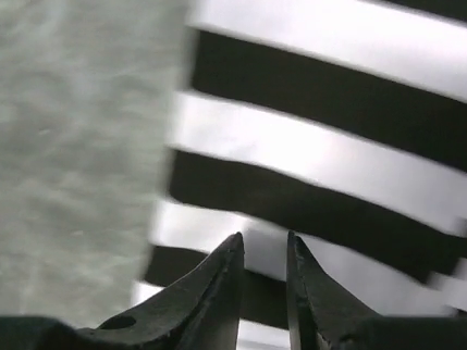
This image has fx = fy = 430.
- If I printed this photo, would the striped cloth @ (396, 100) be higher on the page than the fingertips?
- Yes.
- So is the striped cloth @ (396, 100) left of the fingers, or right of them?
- To bring the tool in line with the striped cloth, nudge it right.
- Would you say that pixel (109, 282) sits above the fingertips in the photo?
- No.
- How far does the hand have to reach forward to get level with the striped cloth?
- Counting only the direction the gripper points, the striped cloth is ahead of the jaw tips by 2.5 centimetres.
